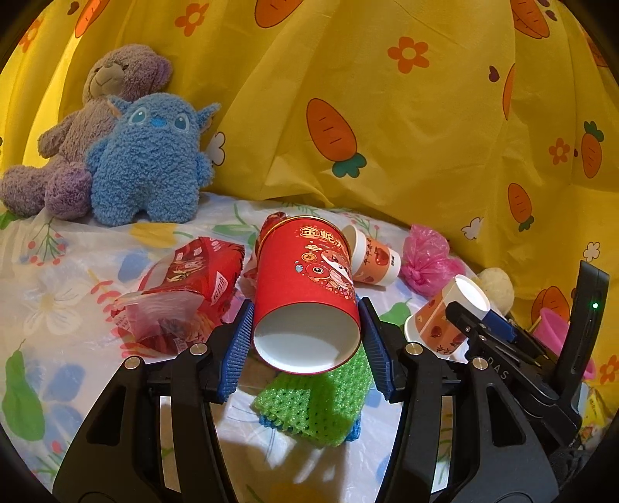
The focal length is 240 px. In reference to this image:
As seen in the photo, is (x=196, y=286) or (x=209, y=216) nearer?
(x=196, y=286)

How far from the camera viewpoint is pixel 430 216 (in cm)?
43.0

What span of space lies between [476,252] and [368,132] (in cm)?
39.8

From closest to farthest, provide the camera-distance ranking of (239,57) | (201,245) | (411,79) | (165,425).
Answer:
(165,425), (201,245), (239,57), (411,79)

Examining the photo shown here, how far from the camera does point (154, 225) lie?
10.04 inches

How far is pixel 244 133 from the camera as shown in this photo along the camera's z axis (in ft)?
1.01

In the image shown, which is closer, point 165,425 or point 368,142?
point 165,425

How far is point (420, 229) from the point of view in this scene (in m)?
0.34

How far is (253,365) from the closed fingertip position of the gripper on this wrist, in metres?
0.09

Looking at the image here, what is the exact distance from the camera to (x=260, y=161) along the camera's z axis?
32.8cm

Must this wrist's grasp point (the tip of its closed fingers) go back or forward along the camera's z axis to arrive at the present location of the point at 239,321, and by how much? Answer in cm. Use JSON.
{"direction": "back", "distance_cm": 3.6}

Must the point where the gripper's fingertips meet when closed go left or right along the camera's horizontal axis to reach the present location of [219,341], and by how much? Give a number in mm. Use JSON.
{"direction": "left", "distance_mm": 33}

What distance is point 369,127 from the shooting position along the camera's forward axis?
0.39 meters

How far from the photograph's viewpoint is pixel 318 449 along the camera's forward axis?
0.12 metres

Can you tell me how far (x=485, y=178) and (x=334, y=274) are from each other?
424mm

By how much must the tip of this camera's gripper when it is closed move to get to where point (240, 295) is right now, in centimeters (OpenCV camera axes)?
(-5.5, 0.6, 5.9)

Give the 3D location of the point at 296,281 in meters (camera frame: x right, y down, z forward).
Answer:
(-0.004, 0.015, 0.105)

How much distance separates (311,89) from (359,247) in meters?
0.28

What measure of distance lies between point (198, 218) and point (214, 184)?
8.1 centimetres

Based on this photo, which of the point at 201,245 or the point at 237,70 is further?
the point at 237,70

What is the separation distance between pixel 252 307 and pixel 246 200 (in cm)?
30.3

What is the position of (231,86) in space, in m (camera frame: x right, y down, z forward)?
(-0.125, -0.266, 0.310)

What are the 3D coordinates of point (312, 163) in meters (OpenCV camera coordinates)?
(0.011, -0.157, 0.428)

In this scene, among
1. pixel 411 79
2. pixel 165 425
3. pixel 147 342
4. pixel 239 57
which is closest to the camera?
pixel 165 425

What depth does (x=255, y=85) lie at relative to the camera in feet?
0.88

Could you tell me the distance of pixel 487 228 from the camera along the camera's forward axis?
0.46 m

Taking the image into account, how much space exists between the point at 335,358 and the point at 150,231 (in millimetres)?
258
